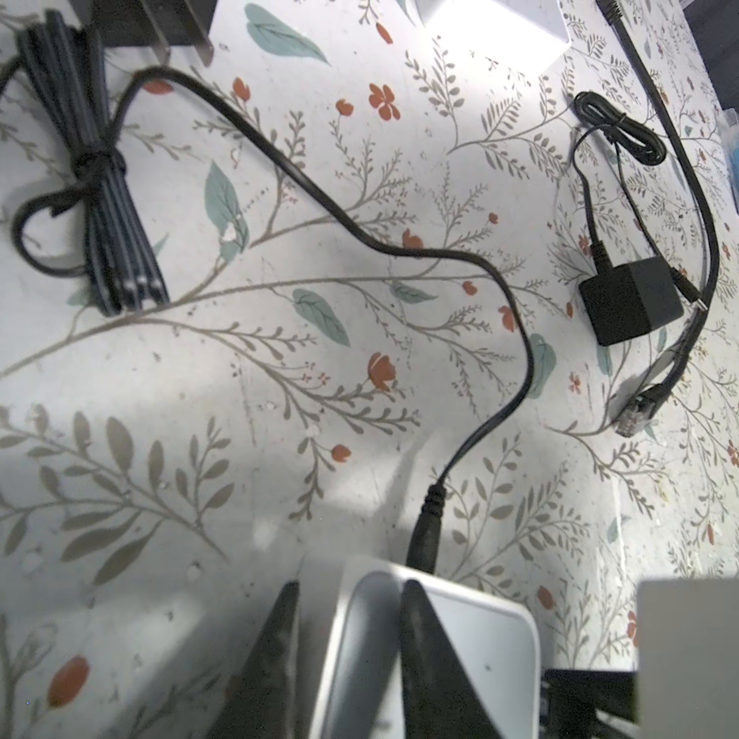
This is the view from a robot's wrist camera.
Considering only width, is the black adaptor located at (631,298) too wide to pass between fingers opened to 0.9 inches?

yes

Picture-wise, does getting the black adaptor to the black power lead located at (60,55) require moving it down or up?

up

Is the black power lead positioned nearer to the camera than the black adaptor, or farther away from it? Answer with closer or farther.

closer

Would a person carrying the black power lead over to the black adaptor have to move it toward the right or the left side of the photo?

right

